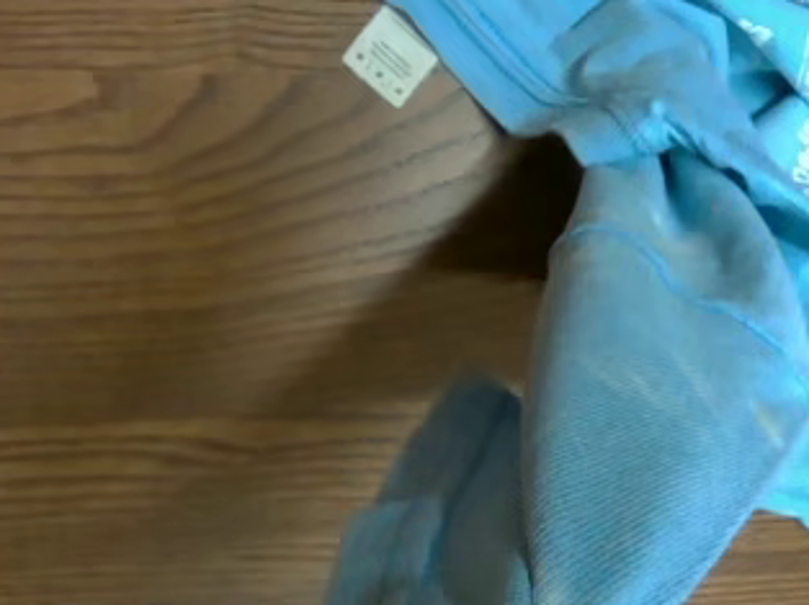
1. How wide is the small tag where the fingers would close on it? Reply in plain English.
Edge to edge, the small tag spans 3 centimetres.
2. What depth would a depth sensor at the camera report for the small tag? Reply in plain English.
The small tag is at a depth of 30 centimetres.
